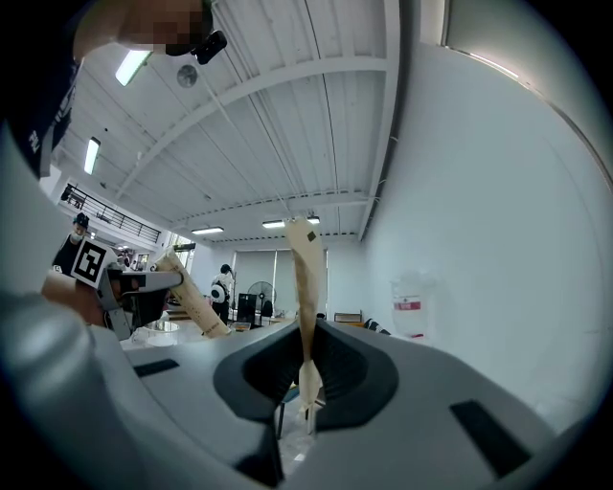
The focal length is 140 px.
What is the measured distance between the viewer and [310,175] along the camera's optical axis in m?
2.153

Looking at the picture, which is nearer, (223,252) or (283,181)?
(283,181)

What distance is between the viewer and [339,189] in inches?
96.23

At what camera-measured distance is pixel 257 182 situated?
2294 millimetres

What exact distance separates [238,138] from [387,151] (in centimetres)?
191.4

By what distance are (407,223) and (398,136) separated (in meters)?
0.955

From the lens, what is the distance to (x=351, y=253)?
13.627 ft

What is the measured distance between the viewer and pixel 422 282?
91.3 centimetres

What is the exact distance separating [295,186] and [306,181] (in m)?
0.237

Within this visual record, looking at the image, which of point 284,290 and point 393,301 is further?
point 284,290

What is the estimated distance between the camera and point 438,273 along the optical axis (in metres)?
0.808

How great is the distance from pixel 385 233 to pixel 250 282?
402.9 cm

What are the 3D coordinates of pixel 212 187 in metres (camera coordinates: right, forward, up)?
(-1.823, 2.328, 1.170)

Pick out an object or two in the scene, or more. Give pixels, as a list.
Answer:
- tan strip (304, 278)

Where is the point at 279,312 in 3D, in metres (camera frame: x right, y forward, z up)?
(-0.883, 4.115, -1.918)

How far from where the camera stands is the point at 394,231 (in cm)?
172.9

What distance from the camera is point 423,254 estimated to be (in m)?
1.016

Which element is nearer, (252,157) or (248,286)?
(252,157)
